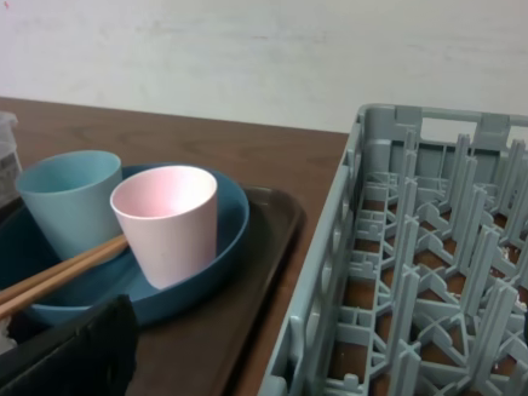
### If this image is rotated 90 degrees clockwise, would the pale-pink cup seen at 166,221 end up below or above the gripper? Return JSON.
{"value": "above"}

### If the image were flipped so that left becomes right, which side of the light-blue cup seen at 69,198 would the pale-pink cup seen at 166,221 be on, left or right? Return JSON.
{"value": "left"}

